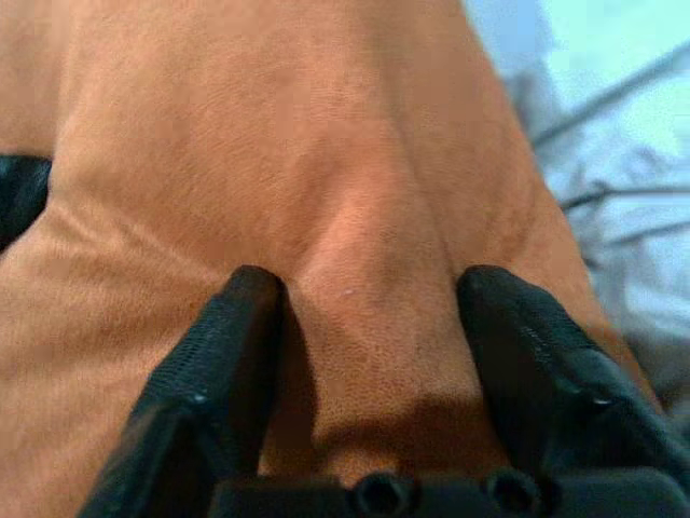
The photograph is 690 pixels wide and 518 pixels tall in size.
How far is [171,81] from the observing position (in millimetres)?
99

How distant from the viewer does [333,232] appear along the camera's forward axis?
0.09 meters

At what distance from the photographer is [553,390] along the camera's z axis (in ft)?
0.21

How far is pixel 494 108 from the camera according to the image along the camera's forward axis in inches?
4.57

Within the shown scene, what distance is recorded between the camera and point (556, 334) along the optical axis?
70 mm

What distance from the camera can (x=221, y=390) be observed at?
0.06 m

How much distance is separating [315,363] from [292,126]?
5.0cm

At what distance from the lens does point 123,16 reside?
0.10 m

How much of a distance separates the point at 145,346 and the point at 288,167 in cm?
5.3

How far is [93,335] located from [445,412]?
8.0 centimetres

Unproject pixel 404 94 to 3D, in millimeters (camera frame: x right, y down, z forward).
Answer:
(14, -37, 100)

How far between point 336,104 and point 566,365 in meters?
0.07

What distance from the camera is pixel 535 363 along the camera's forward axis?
6.8cm

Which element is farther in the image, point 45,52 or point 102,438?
point 45,52

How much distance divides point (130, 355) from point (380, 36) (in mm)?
92

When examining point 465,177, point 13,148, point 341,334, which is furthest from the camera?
point 13,148

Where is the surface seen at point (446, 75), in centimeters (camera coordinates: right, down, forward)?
(2.6, -4.6, 11.0)

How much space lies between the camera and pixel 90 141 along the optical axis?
0.344ft

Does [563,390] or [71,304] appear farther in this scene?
[71,304]

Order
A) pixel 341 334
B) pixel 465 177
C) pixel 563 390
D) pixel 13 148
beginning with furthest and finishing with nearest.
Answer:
pixel 13 148, pixel 465 177, pixel 341 334, pixel 563 390

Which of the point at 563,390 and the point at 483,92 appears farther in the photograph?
the point at 483,92

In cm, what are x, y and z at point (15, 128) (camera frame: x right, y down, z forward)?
(-10.0, -3.9, 13.1)
